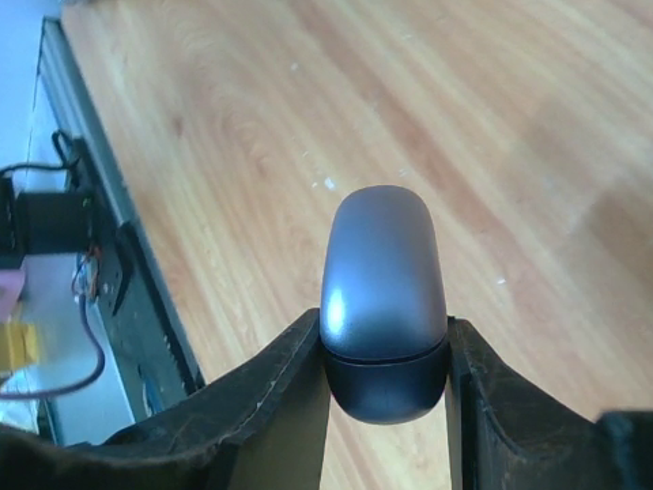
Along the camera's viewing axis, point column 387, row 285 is 12 cm out.
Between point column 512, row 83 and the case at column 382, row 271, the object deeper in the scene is point column 512, row 83.
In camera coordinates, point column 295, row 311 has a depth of 33 cm.
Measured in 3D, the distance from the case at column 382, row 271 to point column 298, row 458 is 4 cm.
